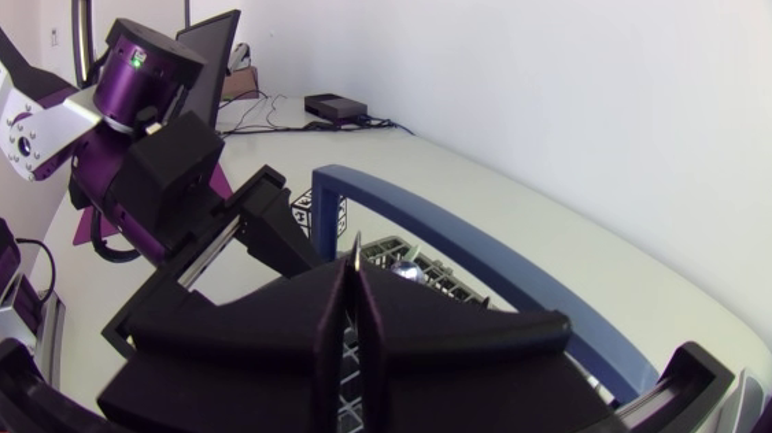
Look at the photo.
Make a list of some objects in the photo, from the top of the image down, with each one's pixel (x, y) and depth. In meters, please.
- black monitor: [211, 39]; 0.774 m
- brown cardboard box: [243, 82]; 2.022 m

